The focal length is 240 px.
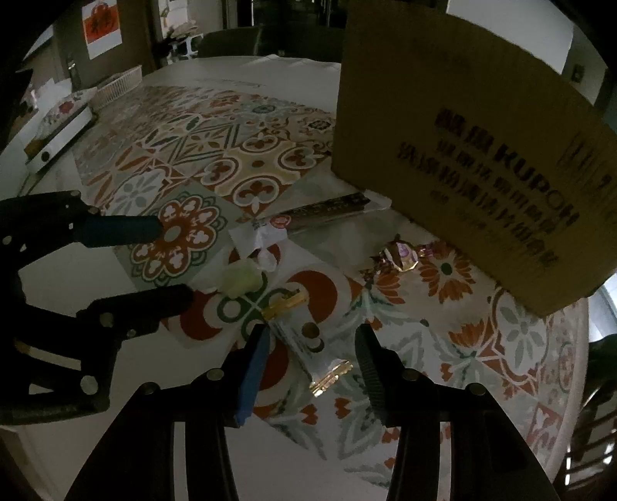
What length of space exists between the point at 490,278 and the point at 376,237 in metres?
0.102

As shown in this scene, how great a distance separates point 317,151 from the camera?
0.214m

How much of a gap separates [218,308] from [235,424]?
8.5 cm

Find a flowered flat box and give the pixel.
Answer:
(62, 119)

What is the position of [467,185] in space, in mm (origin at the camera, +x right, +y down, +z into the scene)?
(94, -49, 116)

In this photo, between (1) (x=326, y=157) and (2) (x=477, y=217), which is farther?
(1) (x=326, y=157)

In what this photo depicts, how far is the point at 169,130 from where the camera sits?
0.819 feet

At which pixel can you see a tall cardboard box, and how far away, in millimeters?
(462,135), 95 millimeters

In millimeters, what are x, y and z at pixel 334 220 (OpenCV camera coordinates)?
(16, -33, 170)

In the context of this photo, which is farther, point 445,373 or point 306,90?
point 306,90

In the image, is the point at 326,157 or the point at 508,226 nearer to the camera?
the point at 508,226

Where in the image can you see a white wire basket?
(119,87)

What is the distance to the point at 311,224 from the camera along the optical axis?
0.502 feet

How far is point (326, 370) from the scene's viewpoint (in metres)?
0.113

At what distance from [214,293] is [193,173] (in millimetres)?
131

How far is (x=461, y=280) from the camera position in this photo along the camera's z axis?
5.91 inches

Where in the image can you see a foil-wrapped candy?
(401, 256)

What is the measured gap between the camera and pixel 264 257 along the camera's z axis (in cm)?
14.5

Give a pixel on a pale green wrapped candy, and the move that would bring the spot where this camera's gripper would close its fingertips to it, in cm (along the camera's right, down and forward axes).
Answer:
(241,279), offset (-4.3, -2.9, 0.6)

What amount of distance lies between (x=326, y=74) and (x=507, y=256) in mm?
471

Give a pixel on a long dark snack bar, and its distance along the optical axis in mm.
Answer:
(328, 212), 154 mm

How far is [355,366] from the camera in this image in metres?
0.122

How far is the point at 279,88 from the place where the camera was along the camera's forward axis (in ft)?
1.028
